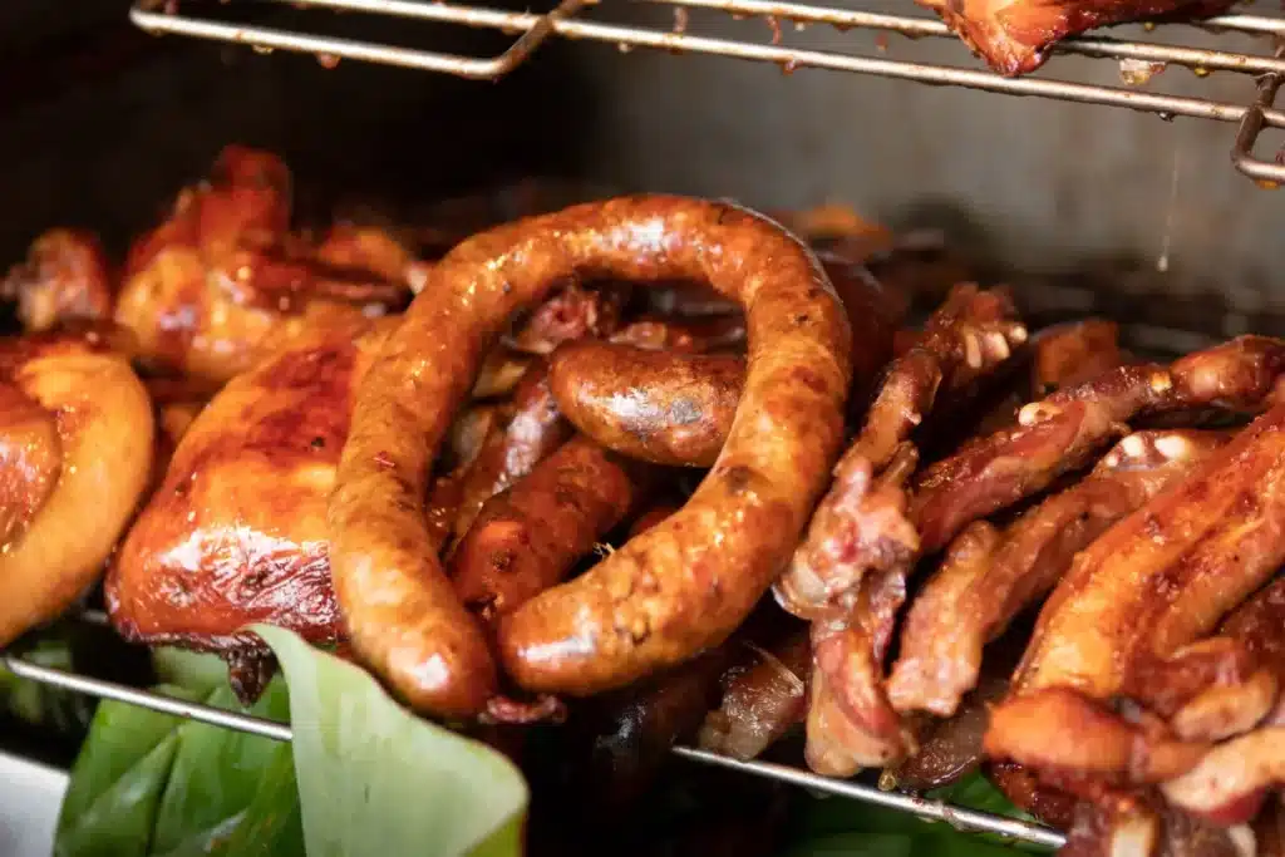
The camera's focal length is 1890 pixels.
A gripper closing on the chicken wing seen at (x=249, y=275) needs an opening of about 3.4 in.
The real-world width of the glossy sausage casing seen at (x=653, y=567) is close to 6.5 in.
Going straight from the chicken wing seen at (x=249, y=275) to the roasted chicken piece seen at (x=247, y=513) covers 7.1 in.
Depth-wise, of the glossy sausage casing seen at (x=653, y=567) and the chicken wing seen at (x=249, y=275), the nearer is the glossy sausage casing.
